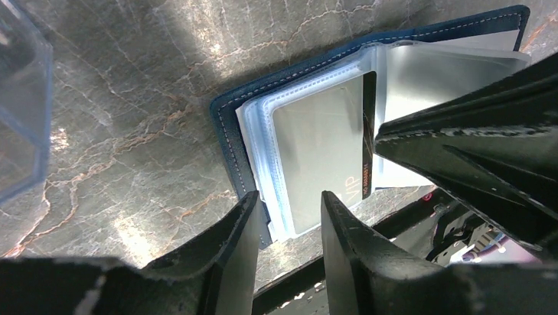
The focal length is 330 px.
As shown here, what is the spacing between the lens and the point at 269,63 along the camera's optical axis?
13.9 cm

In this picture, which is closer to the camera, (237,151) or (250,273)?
(250,273)

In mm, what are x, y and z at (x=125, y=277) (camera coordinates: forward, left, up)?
(36, 16, -13)

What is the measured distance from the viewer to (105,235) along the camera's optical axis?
14.7cm

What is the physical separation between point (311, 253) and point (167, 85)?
6.10 inches

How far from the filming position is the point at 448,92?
159mm

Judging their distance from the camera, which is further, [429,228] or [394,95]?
[429,228]

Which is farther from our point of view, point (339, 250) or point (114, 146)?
point (114, 146)

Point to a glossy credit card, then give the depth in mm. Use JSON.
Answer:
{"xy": [318, 154], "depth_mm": 165}

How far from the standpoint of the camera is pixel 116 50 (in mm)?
111

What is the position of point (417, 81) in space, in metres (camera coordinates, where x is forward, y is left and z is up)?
(0.158, -0.067, 0.037)

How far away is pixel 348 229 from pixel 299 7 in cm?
8.9

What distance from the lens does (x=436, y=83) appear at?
15.7cm

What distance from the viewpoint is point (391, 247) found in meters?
0.085

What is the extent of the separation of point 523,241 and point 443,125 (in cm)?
6.0

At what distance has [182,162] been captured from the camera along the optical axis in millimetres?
145

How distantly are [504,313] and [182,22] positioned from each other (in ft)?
0.390

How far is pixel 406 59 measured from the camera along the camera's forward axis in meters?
0.151
